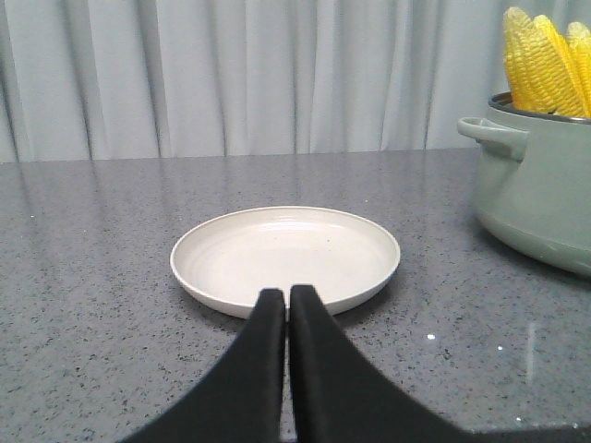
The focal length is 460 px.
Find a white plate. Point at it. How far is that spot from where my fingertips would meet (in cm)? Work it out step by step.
Where the fingertips would meet: at (285, 316), depth ≈ 12.0 cm
White plate: at (243, 253), depth ≈ 43.6 cm
Ahead = object depth - fingertip depth = 43.6 - 12.0 = 31.6 cm
Right of the fingertips ≈ -4.0 cm
Down from the fingertips ≈ 1.9 cm
Distance = √(ahead² + right² + down²) = √(31.6² + (-4.0)² + 1.9²) = 31.9 cm
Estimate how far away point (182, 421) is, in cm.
6.4
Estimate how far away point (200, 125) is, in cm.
82.6
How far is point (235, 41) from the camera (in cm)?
79.2
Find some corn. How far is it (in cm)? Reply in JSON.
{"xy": [540, 82], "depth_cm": 38.5}
